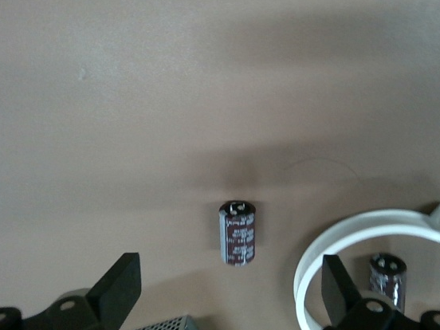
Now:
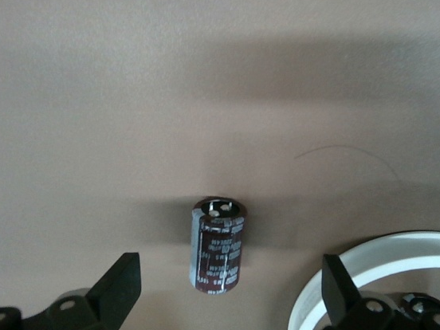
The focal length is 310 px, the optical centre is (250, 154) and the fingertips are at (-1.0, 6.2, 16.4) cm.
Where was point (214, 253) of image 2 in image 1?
[236, 238]
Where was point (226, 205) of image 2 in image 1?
[241, 205]
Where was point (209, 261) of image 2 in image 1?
[233, 244]
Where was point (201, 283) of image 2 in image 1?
[229, 259]
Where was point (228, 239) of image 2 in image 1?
[244, 228]
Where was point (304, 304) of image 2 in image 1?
[302, 267]
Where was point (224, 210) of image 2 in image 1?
[240, 210]
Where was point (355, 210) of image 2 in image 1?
[331, 199]
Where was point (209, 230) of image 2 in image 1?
[231, 224]
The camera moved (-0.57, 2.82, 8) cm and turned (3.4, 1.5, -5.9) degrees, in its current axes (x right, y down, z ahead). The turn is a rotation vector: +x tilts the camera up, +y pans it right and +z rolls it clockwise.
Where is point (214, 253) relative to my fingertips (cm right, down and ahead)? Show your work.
In image 1: (236, 238)
Lens distortion: small
Without the rotation = (236, 238) rotated by (-3.4, -1.5, 5.9) degrees = (218, 256)
Parallax in x = 218 - 214 = 4 px, too small to triangulate
Depth by eye ~ 16.5 cm
Right of the camera = (x - centre x) * depth / focal length = (214 - 250) * 16.5 / 310 = -1.9 cm
Down from the camera = (y - centre y) * depth / focal length = (253 - 154) * 16.5 / 310 = 5.3 cm
From the fingertips = (right, down, depth) - fingertips = (-1.9, 5.3, 16.5) - (-1.0, 6.2, 16.4) = (-0.9, -0.9, 0.1) cm
Between the fingers? yes
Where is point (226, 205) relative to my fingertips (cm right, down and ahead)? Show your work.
In image 1: (241, 205)
Lens distortion: small
Without the rotation = (241, 205) rotated by (-3.4, -1.5, 5.9) degrees = (227, 223)
Parallax in y = 223 - 205 = 18 px
Pixels from centre = 223 - 154 = 69 px
Depth = (focal length * move down - pixels from centre * move ahead) / parallax = (310 * 2.82 - 69 * 8) / 18 = (874.2 - 552) / 18 = 322.2 / 18 = 17.9 cm
Right of the camera = (x - centre x) * depth / focal length = (226 - 250) * 17.9 / 310 = -1.4 cm
Down from the camera = (y - centre y) * depth / focal length = (205 - 154) * 17.9 / 310 = 2.9 cm
From the fingertips = (right, down, depth) - fingertips = (-1.4, 2.9, 17.9) - (-1.0, 6.2, 16.4) = (-0.4, -3.3, 1.5) cm
Between the fingers? no
